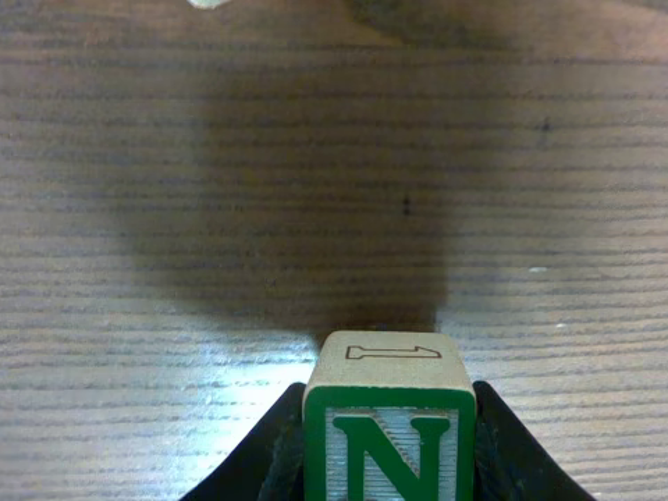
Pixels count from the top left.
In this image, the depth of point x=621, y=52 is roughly 10.0 cm.
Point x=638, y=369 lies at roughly 12.0 cm from the camera.
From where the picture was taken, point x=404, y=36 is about 9.9 cm away.
